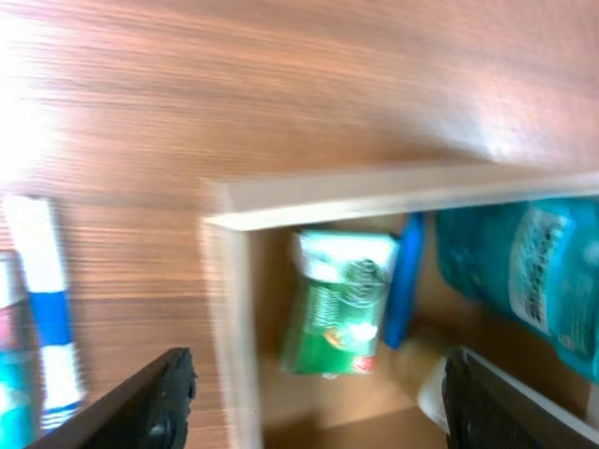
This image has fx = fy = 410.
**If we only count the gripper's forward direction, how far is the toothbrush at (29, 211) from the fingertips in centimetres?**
approximately 11.2cm

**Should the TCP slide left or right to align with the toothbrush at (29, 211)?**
left

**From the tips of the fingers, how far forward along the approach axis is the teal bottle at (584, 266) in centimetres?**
approximately 6.5cm

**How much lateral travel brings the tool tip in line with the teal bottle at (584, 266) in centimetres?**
right by 10.5cm

